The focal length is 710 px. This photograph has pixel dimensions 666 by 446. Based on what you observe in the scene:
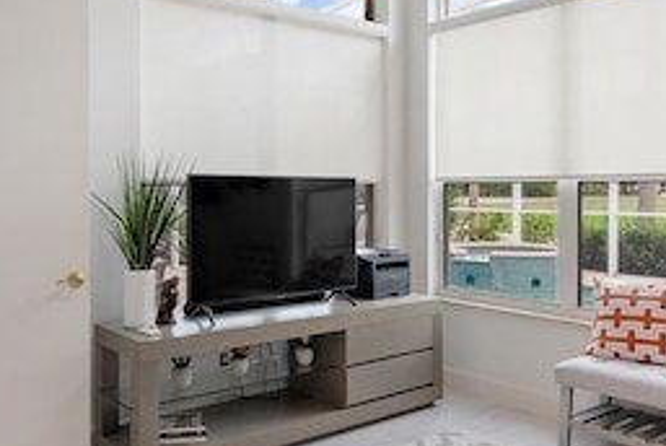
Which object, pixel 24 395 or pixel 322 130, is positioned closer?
pixel 24 395

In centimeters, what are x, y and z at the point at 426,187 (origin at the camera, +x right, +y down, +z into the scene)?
(55, -22, 442)

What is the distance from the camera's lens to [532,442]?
3499mm

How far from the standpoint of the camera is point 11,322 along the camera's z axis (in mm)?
2520

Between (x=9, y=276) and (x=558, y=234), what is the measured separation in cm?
277

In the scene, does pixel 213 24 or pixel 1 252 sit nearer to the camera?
pixel 1 252

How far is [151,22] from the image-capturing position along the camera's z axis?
132 inches

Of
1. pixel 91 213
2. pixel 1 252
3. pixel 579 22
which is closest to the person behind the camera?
pixel 1 252

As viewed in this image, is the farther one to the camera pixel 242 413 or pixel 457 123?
pixel 457 123

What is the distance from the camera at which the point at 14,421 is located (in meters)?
2.54

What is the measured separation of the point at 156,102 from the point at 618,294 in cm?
236

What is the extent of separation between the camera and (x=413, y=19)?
443 centimetres

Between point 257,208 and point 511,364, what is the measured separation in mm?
1734

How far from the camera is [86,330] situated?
2.75m

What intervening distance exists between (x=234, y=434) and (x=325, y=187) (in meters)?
1.29

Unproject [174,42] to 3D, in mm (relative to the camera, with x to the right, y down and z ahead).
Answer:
(-801, -904, 3438)

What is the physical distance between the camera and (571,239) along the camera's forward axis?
389 centimetres

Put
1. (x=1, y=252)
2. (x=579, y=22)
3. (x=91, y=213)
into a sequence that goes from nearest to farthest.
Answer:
(x=1, y=252) → (x=91, y=213) → (x=579, y=22)

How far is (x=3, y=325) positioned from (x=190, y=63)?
1.62m

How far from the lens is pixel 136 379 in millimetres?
2793

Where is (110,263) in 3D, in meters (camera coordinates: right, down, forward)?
(-1.05, 0.18, 3.21)

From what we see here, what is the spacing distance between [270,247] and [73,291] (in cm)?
103

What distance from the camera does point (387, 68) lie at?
4422 mm
